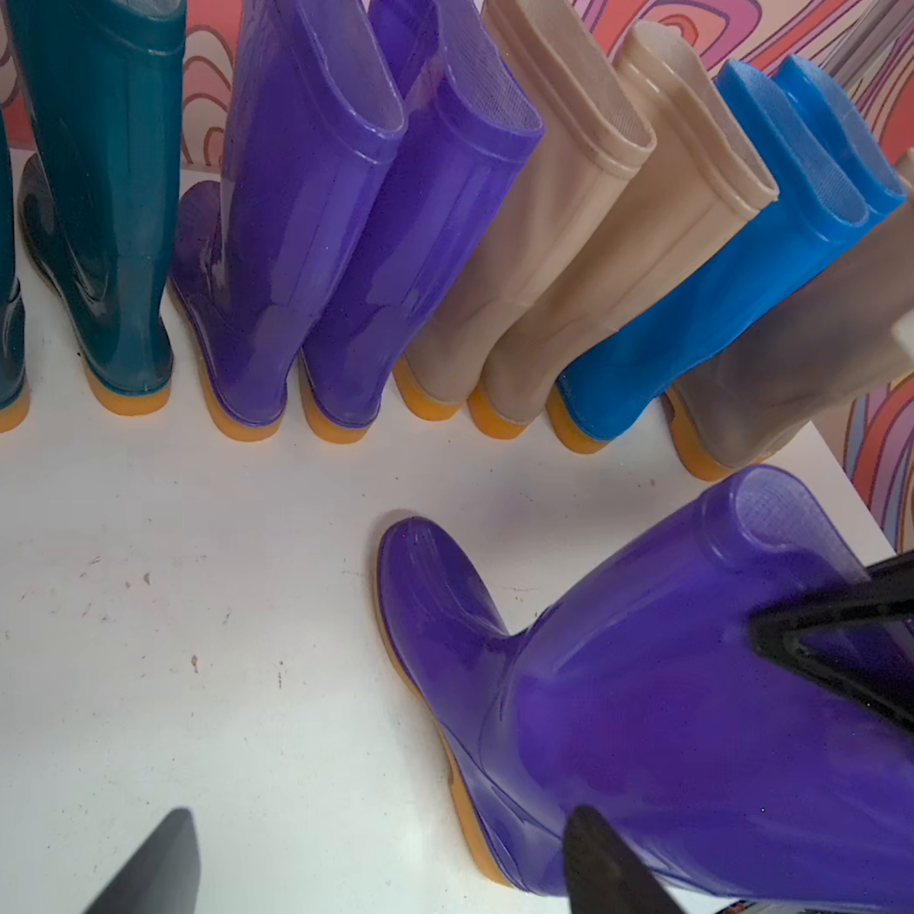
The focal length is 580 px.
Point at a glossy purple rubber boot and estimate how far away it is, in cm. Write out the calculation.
Location: (768, 794)
Endpoints: (742, 897), (780, 470)
Apparent span = √((780 − 742)² + (897 − 470)²) = 429 px
Actual span ≈ 16.4 cm
Distance = focal length × actual span ÷ apparent span = 580 × 16.4 ÷ 429 = 22.2 cm
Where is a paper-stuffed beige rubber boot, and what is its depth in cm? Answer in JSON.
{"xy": [588, 157], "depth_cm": 32.1}
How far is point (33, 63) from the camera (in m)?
0.277
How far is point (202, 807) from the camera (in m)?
0.344
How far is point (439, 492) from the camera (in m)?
0.505
